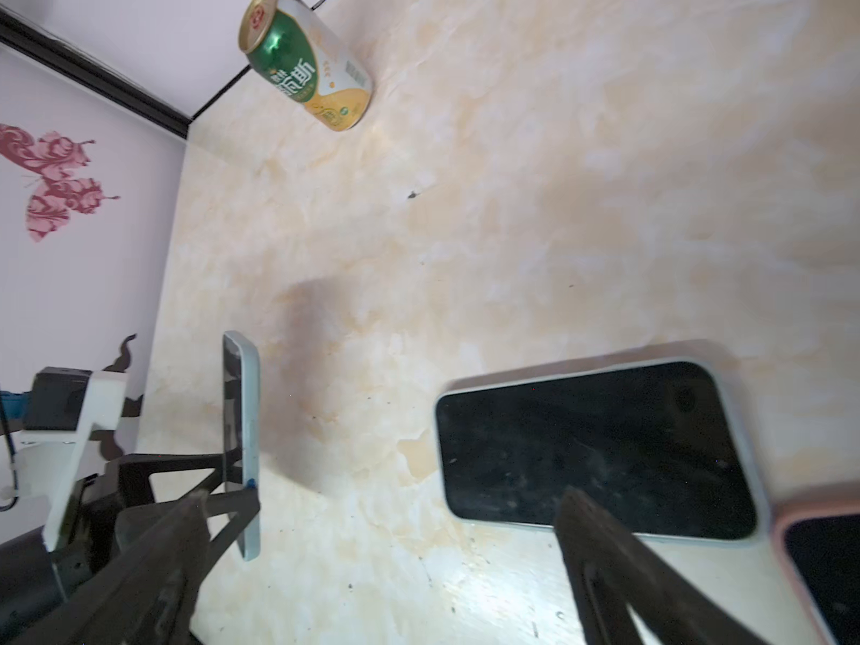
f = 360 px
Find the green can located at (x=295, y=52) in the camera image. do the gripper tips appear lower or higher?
Lower.
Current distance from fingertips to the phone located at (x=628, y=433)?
14.6 cm.
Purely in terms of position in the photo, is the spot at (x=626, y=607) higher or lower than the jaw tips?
Lower.
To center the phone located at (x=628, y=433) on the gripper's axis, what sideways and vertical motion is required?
Right 12.1 cm; down 4.3 cm.
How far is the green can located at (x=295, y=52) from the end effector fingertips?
32.4 cm.
